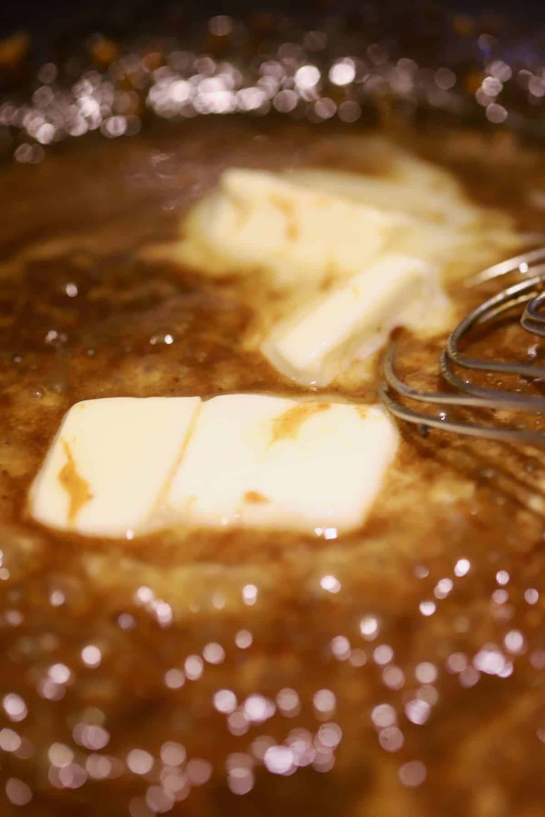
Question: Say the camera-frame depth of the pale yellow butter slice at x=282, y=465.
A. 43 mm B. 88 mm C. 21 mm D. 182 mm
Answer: D.

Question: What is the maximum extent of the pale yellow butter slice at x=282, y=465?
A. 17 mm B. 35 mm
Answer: B.

